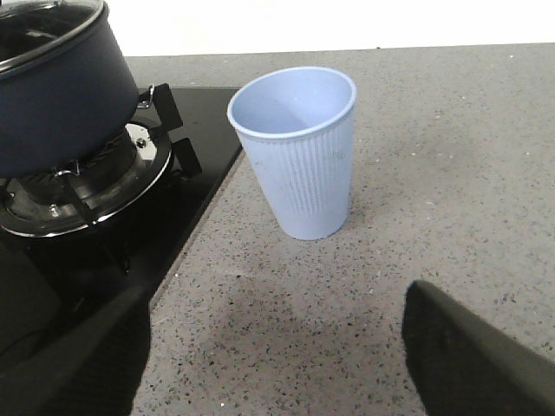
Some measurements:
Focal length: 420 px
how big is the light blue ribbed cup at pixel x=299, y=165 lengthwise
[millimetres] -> 118 millimetres
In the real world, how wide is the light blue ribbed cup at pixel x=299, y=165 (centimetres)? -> 7.2 centimetres
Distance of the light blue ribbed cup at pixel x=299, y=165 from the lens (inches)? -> 10.1 inches
